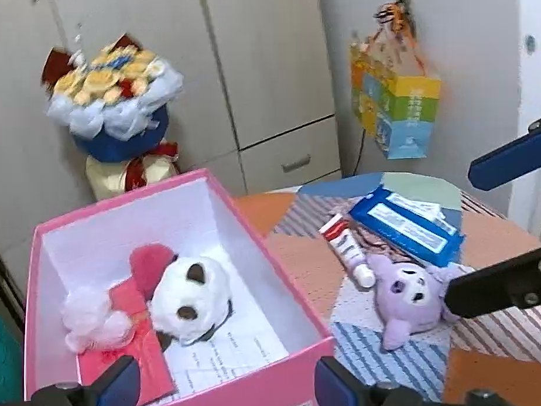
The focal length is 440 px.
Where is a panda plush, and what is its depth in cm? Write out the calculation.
Pixel: (192, 303)
Edges: (173, 341), (213, 258)
Span in the image = sqrt((213 - 173)**2 + (341 - 258)**2) = 92 px
Real span ~ 8.7 cm
Distance = focal length * real span / span in the image = 440 * 8.7 / 92 = 41.6 cm
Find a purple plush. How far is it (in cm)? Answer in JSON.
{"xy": [407, 300], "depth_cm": 37.2}
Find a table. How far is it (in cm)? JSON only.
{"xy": [504, 364], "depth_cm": 32.2}
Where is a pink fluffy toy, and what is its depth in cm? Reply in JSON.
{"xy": [92, 320], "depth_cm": 38.8}
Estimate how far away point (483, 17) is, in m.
0.612
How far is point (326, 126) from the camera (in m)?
1.272
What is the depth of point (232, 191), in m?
1.238
